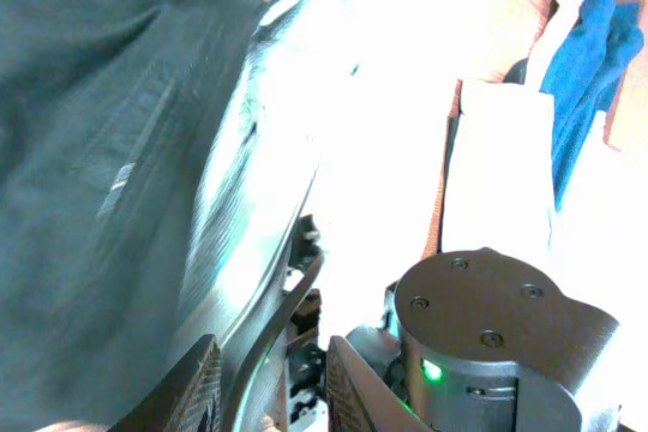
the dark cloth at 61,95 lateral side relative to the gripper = left
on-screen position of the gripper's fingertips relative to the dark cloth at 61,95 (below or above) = below
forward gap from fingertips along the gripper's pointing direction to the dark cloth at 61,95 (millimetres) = 154
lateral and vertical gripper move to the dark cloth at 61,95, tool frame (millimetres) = left by 121 and up by 38
